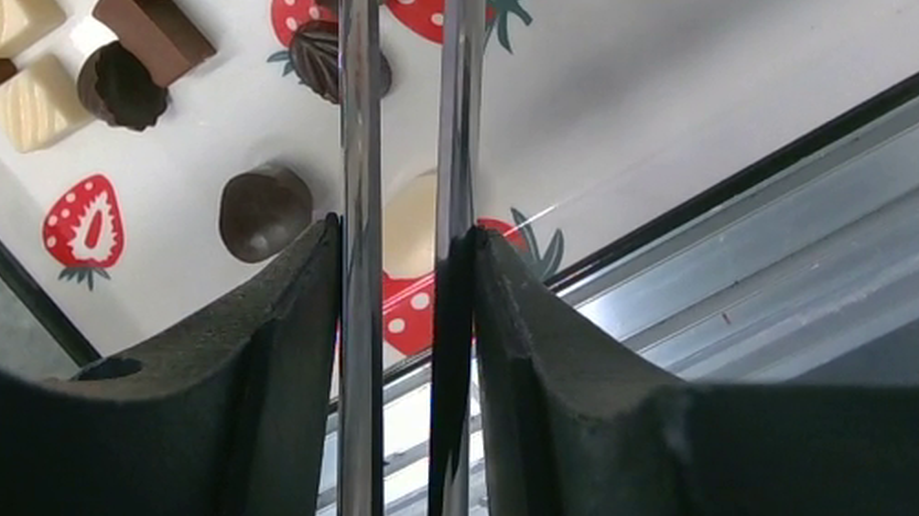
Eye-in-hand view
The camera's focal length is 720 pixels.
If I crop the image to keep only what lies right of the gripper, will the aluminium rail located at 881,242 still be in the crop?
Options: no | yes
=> yes
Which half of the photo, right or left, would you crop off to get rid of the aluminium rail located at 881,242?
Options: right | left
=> right
